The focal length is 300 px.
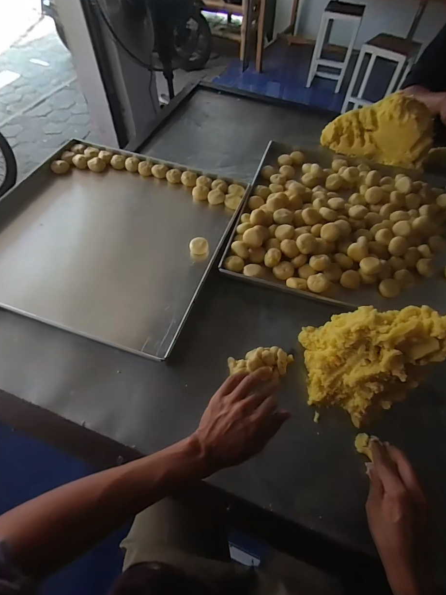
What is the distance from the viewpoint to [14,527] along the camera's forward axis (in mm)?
262

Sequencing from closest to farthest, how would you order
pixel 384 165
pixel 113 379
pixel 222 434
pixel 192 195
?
pixel 222 434
pixel 113 379
pixel 192 195
pixel 384 165

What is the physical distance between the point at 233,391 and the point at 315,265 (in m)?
0.333

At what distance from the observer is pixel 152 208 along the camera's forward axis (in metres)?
0.834

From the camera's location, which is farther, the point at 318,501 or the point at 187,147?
the point at 187,147

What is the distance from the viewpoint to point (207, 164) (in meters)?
0.876

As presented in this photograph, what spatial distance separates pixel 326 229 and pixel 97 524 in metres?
0.633

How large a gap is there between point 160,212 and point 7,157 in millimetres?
1633

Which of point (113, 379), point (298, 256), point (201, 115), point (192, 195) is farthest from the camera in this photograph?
point (201, 115)

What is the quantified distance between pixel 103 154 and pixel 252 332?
632 mm

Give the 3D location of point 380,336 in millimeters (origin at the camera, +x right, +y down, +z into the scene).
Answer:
(218, 56, 401)

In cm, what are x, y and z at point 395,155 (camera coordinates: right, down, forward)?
(48.3, -39.2, 83.7)

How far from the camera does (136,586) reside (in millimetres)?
416

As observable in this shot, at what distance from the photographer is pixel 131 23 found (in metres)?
1.087

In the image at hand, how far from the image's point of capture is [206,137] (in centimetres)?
95.0

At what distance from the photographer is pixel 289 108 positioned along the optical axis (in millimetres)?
1037

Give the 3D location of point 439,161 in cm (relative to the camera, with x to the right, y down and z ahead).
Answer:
(68.7, -42.8, 94.8)

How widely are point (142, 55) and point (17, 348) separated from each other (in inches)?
46.03

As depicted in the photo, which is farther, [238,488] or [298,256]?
[298,256]

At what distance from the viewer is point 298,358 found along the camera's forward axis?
524 millimetres

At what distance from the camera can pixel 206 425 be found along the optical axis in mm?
381

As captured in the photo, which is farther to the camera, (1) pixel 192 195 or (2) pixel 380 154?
(2) pixel 380 154

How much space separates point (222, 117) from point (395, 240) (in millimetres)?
705
